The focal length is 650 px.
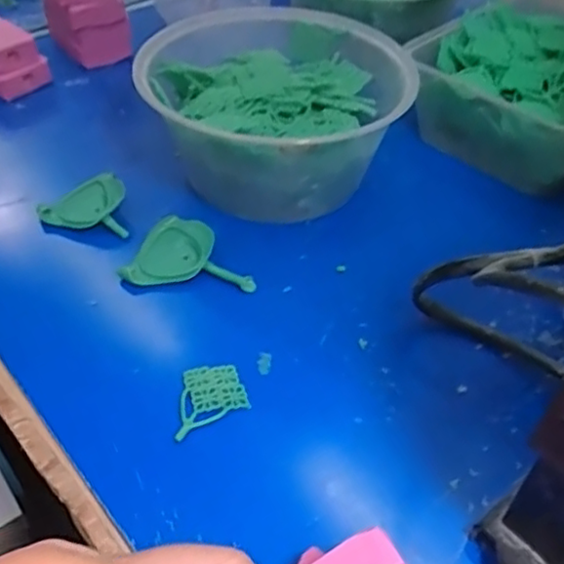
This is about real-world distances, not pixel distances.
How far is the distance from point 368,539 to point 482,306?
0.585 feet

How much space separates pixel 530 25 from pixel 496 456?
0.32m

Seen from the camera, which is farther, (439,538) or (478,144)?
(478,144)

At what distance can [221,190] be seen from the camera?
39.9cm

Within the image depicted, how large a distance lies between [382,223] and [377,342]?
0.10 metres

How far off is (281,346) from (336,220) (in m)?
0.11

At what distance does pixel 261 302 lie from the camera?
35.7 cm

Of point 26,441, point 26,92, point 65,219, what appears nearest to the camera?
point 26,441

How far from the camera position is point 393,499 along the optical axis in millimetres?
277

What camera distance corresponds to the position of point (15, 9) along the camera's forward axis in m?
0.64

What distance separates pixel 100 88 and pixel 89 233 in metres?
0.17

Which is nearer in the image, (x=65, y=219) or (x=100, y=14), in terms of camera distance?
(x=65, y=219)

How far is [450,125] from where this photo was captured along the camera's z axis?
0.44 metres

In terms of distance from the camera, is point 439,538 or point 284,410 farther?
point 284,410

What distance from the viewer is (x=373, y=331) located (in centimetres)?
34.2

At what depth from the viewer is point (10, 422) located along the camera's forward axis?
30.1 centimetres

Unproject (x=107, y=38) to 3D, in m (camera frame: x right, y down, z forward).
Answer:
(-0.141, -0.197, 0.527)

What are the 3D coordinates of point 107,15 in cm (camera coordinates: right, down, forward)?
(-13.8, -21.1, 51.5)

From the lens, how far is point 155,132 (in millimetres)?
471

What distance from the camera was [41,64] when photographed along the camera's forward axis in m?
0.51

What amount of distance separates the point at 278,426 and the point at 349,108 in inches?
8.01

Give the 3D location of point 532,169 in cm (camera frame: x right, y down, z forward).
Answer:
(16.4, -7.4, 42.2)

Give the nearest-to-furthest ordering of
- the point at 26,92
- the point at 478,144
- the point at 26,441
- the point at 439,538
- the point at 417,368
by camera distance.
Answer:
the point at 439,538
the point at 26,441
the point at 417,368
the point at 478,144
the point at 26,92
